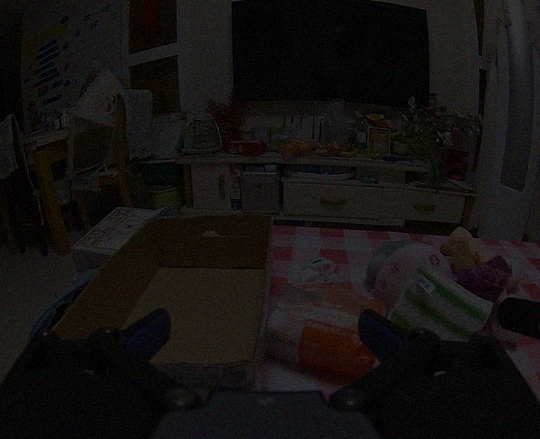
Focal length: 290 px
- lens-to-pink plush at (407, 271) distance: 0.32 m
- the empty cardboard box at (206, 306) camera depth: 0.39 m
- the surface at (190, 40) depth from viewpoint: 1.52 m
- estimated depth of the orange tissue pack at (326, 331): 0.26 m
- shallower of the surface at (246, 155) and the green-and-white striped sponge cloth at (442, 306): The green-and-white striped sponge cloth at (442, 306)
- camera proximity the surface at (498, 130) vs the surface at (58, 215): The surface at (498, 130)
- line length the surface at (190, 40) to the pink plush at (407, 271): 1.82 m
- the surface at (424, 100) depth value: 1.40 m
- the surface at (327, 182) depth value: 1.43 m
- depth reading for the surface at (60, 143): 1.27 m
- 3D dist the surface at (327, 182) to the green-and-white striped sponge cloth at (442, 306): 1.19 m
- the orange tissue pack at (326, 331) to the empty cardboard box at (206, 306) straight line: 0.20 m
